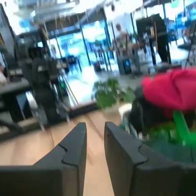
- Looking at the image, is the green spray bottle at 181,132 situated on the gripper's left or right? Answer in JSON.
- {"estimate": "right"}
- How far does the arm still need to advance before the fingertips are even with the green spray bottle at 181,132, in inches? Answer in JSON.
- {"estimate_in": 3.1}
